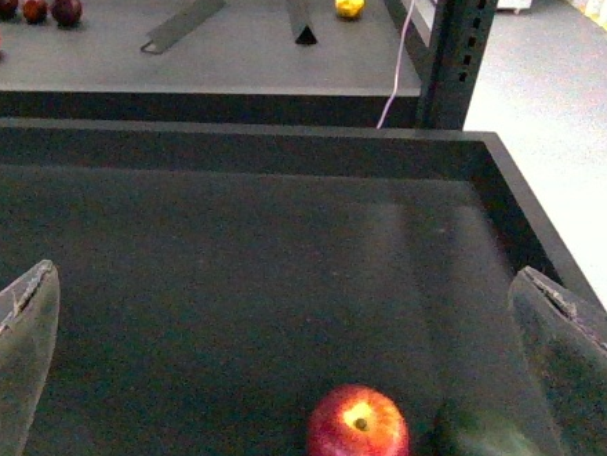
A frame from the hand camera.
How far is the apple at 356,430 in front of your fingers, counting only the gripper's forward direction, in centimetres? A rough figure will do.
19 cm

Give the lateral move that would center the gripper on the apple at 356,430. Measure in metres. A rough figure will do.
right by 0.08 m

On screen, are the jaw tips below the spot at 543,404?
no

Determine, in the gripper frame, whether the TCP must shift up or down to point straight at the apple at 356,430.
down

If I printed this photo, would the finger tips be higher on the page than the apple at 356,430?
yes

